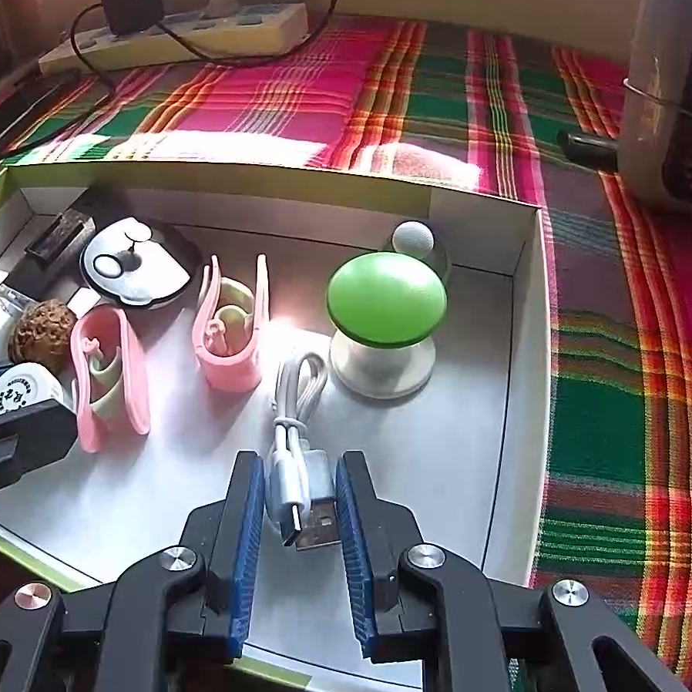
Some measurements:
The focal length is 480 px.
Spin the picture a full turn in its own plane. Which side of the power strip is the green disc on then, right or left?
a: left b: right
b

Adding atmospheric haze in post, where far objects fade toward gray, which of the pink clip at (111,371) or the power strip would fade more toward gray?
a: the pink clip b: the power strip
b

Is the horizontal gap from the pink clip to the right edge bigger than half the image width?
a: no b: yes
b

Sorting items by how far they are from the camera, closest first, does the power strip come after the pink clip?
a: yes b: no
a

To separate the power strip from the pink clip by inserting the gripper between them, on which side of the pink clip does it enter in the image, right or left?
a: right b: left
a

Which of the green disc or the power strip sits with a smaller gap to the image's upper border?
a: the green disc b: the power strip
b

